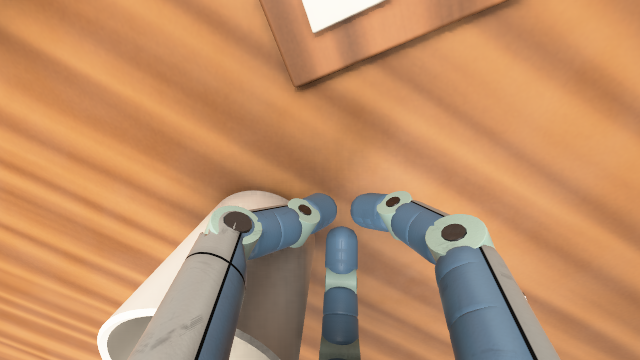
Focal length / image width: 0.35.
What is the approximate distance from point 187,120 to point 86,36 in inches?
2.66

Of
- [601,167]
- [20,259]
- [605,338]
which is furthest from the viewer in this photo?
[20,259]

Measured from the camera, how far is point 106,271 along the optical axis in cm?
22.9

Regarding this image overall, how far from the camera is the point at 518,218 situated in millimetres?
160

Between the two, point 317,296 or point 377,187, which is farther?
point 317,296

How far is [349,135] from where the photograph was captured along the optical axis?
147mm

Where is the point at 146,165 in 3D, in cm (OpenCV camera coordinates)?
(-12.4, -1.0, 17.1)

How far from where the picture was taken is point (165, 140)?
0.528ft

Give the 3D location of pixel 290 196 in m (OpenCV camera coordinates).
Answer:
(-0.021, 0.012, 0.171)

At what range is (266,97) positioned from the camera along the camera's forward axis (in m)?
0.142

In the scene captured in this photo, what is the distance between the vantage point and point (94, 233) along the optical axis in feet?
0.681

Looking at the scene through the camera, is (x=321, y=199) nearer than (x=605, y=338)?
Yes

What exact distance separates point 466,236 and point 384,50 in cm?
9.7

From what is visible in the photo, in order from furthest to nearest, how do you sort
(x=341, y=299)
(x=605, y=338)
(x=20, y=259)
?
1. (x=20, y=259)
2. (x=605, y=338)
3. (x=341, y=299)

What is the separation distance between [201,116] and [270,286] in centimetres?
11.1

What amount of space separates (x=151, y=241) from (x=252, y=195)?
0.117 m

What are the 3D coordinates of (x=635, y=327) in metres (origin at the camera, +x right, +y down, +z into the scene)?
(0.254, 0.119, 0.193)

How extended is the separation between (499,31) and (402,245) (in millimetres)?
140

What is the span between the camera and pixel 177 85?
14.4 centimetres

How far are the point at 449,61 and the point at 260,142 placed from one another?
116mm

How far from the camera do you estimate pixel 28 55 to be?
0.145 meters

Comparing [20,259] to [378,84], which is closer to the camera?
[378,84]

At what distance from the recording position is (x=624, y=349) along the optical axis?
20.5 cm
